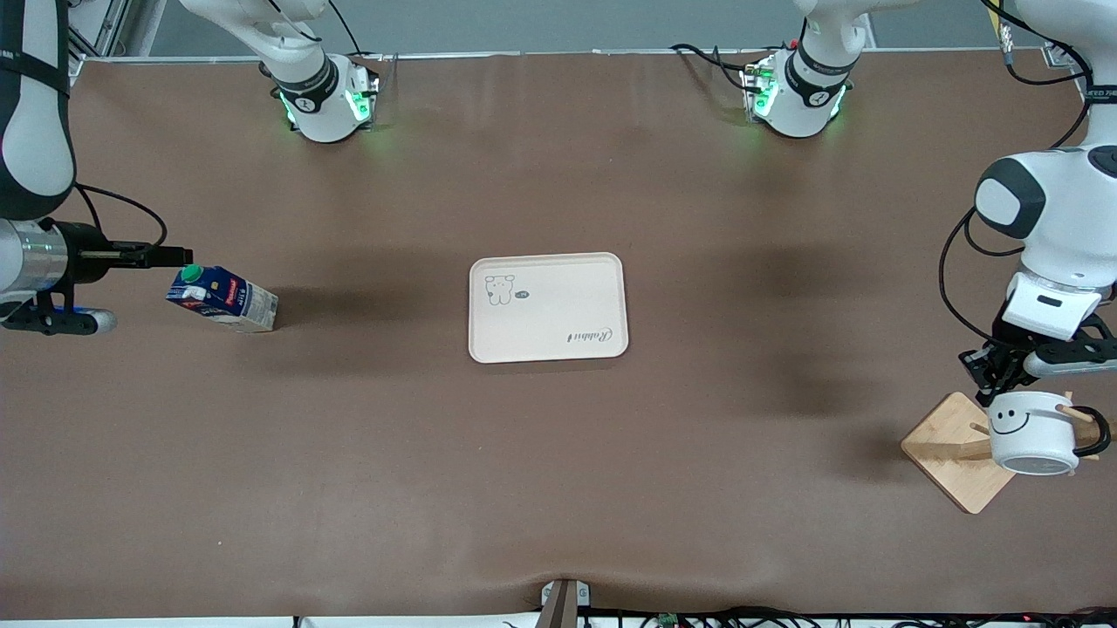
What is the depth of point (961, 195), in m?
1.211
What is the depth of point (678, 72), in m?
1.334
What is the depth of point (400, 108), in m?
1.311
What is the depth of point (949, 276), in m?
1.143
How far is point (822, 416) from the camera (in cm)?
105.3
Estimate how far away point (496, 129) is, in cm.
127.5
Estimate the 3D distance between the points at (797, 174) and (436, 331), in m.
0.826
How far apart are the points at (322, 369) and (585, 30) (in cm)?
192.9
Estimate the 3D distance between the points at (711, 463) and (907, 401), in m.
0.385
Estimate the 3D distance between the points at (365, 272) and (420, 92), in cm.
46.1
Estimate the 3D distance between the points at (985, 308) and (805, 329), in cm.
35.7
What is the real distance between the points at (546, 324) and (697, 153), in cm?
51.6
